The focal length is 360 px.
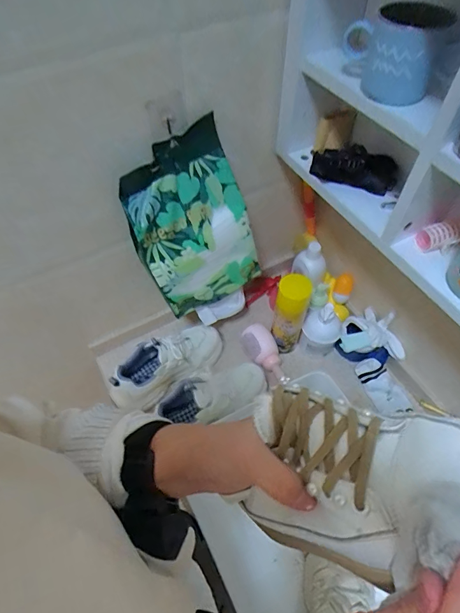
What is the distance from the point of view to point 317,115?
1.880 feet

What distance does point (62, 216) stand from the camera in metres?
0.590

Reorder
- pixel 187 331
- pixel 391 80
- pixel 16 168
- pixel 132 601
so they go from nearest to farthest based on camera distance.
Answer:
pixel 132 601
pixel 391 80
pixel 16 168
pixel 187 331

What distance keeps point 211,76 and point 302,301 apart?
399mm

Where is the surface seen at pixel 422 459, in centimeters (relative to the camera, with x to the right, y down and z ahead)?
(10.5, 8.3, 19.8)

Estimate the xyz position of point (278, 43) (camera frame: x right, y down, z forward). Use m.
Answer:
(0.069, -0.375, 0.517)

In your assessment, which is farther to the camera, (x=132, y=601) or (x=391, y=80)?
(x=391, y=80)

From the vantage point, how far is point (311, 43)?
0.514 m

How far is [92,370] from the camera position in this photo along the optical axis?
83.9 cm

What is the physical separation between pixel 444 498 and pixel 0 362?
787 millimetres

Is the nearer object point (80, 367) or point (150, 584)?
point (150, 584)

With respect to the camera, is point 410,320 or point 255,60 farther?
point 410,320

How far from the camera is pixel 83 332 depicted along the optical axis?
0.783m

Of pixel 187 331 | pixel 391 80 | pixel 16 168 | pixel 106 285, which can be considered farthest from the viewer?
pixel 187 331

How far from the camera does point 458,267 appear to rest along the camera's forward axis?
0.439m

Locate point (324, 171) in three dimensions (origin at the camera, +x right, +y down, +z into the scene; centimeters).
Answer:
(15.4, -22.0, 59.0)

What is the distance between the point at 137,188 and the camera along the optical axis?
0.575 metres

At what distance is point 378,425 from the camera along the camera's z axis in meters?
0.224

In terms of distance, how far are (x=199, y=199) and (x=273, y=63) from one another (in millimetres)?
225

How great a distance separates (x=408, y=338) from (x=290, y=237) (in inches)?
13.45

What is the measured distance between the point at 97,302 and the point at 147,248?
0.215m

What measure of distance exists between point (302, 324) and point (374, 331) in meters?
0.147

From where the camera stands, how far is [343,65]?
1.613ft
